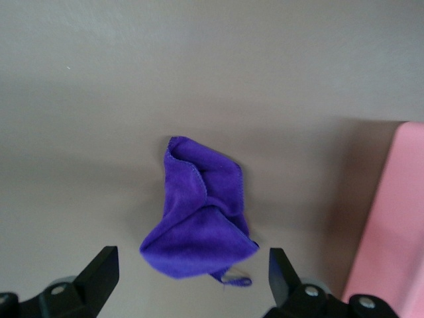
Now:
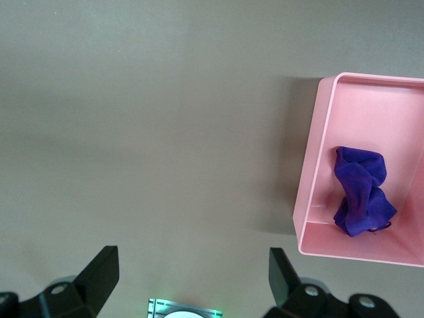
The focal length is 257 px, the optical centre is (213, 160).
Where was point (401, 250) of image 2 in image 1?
out of view
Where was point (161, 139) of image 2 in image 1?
[142, 208]
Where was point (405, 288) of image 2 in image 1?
out of view
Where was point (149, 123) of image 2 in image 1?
[121, 184]
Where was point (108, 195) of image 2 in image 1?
hidden
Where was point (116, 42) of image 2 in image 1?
[63, 52]
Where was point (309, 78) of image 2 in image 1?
[383, 121]
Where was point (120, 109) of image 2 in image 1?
[73, 162]
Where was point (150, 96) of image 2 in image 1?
[122, 142]
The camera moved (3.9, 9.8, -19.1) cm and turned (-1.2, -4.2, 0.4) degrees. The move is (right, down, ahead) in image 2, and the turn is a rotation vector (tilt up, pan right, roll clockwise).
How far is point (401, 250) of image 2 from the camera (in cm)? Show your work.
Same point in image 1: out of view, so can't triangulate
Depth ≈ 49.5 cm
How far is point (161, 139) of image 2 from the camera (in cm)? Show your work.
Same point in image 1: (142, 208)
Lens distortion: small
Corrected for the turn = (142, 208) rotated by (1.2, 4.2, -0.4) degrees = (162, 202)
Disparity in y = 202 − 139 = 63 px
Pixels from centre = 202 − 160 = 42 px
Depth = (focal length × move down − pixels from centre × move ahead) ÷ disparity = (257 × 9.8 − 42 × (-19.1)) ÷ 63 = (2518.6 − (-802.2)) ÷ 63 = 3320.8 ÷ 63 = 52.7 cm
